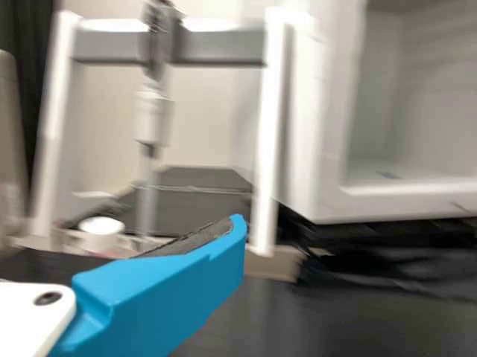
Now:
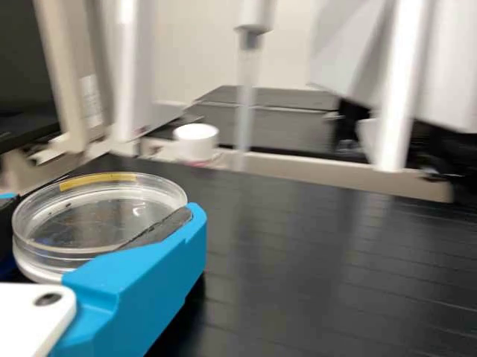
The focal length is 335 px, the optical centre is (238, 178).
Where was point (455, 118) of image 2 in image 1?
[305, 207]
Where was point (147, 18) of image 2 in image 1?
[70, 129]
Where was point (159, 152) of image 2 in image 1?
[75, 242]
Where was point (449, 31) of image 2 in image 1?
[294, 140]
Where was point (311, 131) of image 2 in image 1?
[225, 212]
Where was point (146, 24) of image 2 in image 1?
[68, 134]
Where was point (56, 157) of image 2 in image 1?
out of view
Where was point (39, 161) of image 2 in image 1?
out of view
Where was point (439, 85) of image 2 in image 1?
[294, 180]
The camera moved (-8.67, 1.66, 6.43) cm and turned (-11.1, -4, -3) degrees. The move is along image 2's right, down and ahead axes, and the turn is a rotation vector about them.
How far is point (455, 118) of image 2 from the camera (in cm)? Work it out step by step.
Match in image 1: (305, 207)
Lens distortion: small
With the camera's turn undone = (305, 207) rotated by (11.1, 4, 3) degrees = (330, 146)
Shift in x = 330 - 455 = -125 px
Pixels from centre = 330 - 238 = 92 px
Depth = (focal length * move right - pixels from centre * move ahead) / shift = (335 * (-8.67) - 92 * 6.43) / (-125) = (-2904.45 - 591.56) / (-125) = -3496.01 / (-125) = 28.0 cm
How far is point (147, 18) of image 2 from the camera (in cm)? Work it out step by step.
Match in image 1: (70, 129)
Lens distortion: small
With the camera's turn undone = (70, 129) rotated by (11.1, 4, 3) degrees = (95, 54)
Shift in x = 95 - 147 = -52 px
Pixels from centre = 95 - 238 = -143 px
Depth = (focal length * move right - pixels from centre * move ahead) / shift = (335 * (-8.67) - (-143) * 6.43) / (-52) = (-2904.45 - (-919.49)) / (-52) = -1984.96 / (-52) = 38.2 cm
